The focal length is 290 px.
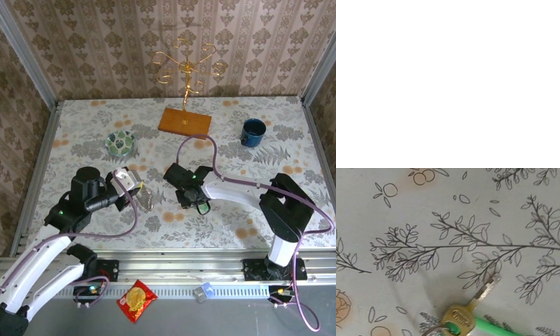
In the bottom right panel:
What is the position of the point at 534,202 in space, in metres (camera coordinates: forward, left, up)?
(0.125, -0.036, 0.021)

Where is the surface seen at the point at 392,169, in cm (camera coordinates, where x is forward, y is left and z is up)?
(11.3, 2.3, 3.3)

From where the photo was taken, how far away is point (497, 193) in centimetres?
12.2

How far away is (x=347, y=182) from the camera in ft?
0.366

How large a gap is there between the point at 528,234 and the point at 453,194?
3.8 cm

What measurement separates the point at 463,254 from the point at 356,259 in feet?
0.151

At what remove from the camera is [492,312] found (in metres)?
0.134

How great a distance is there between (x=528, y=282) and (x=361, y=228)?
0.077m

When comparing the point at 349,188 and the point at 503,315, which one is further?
the point at 503,315

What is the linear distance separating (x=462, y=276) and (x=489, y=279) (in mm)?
12

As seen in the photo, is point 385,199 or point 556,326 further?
point 556,326

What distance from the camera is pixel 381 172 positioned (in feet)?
0.370

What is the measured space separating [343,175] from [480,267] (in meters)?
0.070

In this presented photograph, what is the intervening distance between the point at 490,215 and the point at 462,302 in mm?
40

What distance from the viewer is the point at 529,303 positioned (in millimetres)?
135

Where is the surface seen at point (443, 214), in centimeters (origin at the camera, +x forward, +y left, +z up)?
(12.0, 0.2, 1.6)

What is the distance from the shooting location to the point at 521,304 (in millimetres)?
135

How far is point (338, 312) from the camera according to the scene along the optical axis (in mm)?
123

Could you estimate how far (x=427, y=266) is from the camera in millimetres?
124

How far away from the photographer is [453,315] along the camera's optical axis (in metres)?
0.127
